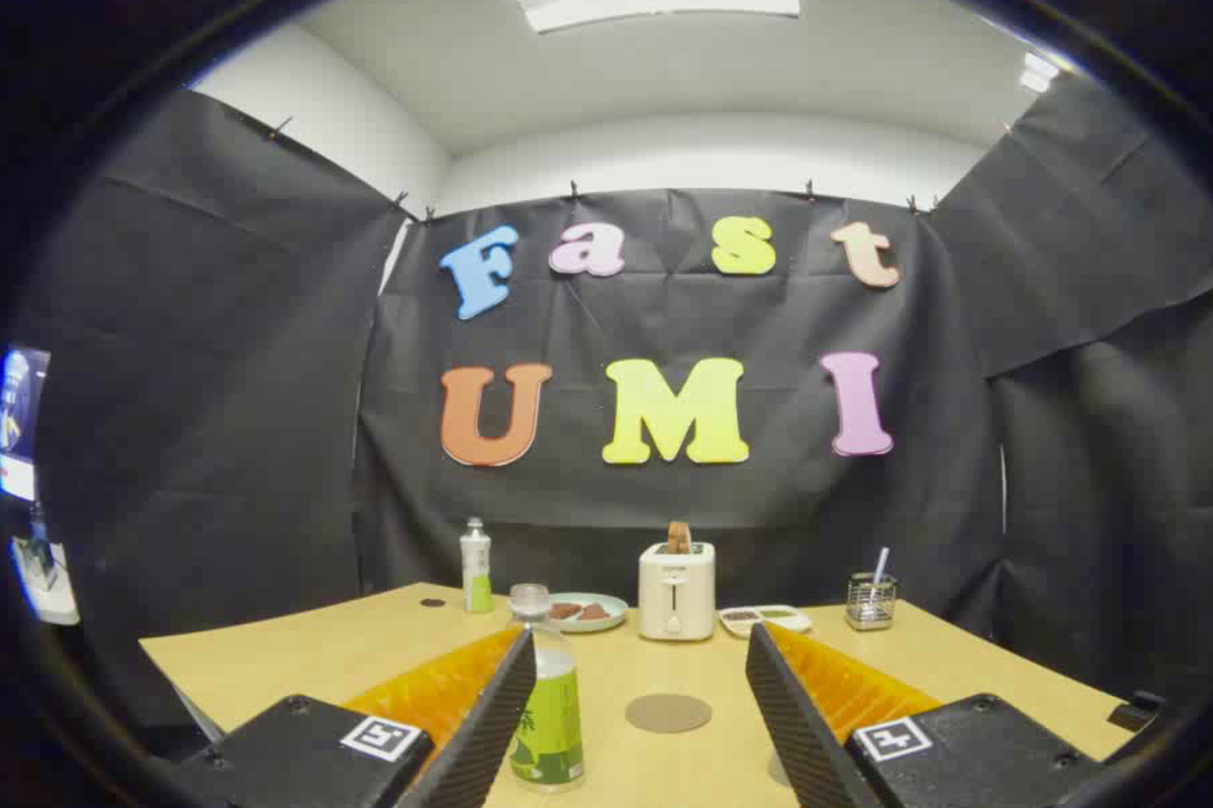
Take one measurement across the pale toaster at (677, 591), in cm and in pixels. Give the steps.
True size ≈ 12.2 cm
Opposite edges: (638, 591), (714, 591)
Apparent size = 714 - 638 = 76 px
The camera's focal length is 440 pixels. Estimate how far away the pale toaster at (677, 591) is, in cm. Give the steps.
Distance = focal length · true size / apparent size = 440 · 12.2 / 76 = 70.6 cm
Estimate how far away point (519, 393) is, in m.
1.096
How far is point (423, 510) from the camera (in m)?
1.028
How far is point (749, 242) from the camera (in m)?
1.106
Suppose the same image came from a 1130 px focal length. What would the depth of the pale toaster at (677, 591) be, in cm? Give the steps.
Distance = focal length · true size / apparent size = 1130 · 12.2 / 76 = 181.4 cm
